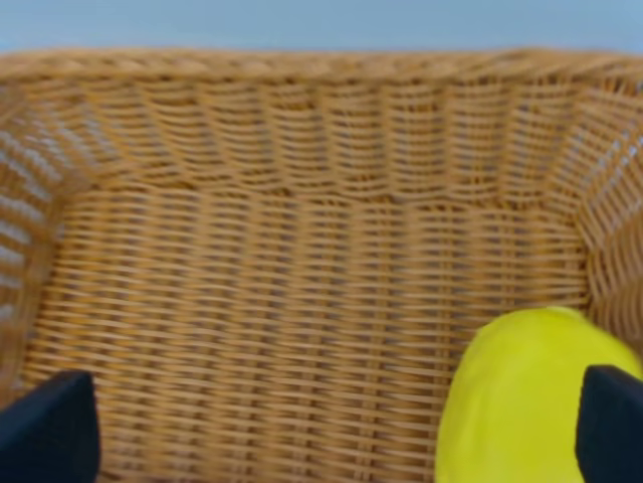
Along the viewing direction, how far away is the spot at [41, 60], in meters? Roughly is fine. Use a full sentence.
The depth of the spot at [41, 60] is 0.25 m.

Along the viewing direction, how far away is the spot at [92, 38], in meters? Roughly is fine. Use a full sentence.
The depth of the spot at [92, 38] is 0.26 m.

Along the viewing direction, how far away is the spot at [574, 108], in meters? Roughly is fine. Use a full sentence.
The depth of the spot at [574, 108] is 0.22 m.

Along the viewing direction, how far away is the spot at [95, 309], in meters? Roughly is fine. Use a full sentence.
The depth of the spot at [95, 309] is 0.27 m.

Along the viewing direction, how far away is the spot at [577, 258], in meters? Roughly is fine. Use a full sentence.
The depth of the spot at [577, 258] is 0.25 m.

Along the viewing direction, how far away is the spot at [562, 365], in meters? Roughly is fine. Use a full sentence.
The depth of the spot at [562, 365] is 0.18 m.

